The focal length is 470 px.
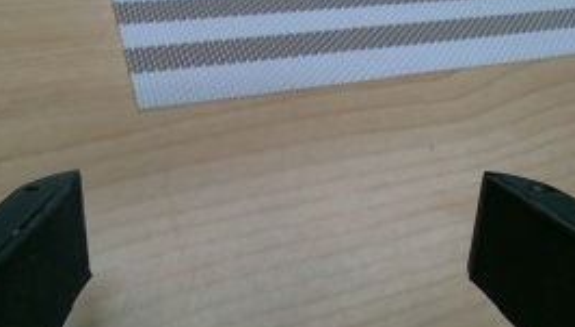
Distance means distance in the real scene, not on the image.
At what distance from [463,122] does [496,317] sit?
0.223ft

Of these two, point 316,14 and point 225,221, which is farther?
point 316,14

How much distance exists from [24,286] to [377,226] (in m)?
0.099

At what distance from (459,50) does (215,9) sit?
0.318 ft

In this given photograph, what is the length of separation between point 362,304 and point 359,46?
0.097 metres

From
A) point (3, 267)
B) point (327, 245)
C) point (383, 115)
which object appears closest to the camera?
point (3, 267)

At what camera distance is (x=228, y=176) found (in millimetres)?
136

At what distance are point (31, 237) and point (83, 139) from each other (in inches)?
2.68

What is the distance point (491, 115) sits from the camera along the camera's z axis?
0.582 feet

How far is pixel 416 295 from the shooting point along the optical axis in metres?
0.132

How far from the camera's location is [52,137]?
128 mm

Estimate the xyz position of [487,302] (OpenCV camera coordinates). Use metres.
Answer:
(0.055, 0.039, 0.137)

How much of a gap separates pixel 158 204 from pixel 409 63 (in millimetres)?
109

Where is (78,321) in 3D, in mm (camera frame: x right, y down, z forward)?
(-49, 37, 106)

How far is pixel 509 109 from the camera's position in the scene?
0.181m

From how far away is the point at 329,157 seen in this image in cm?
15.0

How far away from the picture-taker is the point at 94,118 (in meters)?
0.135

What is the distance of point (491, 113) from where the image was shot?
0.178 m

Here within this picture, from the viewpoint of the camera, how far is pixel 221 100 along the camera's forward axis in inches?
5.92

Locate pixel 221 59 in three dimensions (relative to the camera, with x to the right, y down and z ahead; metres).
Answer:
(-0.023, -0.035, 0.159)

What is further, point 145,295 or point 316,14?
point 316,14

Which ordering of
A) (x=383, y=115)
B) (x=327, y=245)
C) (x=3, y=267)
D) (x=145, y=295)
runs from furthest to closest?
1. (x=383, y=115)
2. (x=327, y=245)
3. (x=145, y=295)
4. (x=3, y=267)

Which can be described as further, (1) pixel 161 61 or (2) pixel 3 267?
(1) pixel 161 61
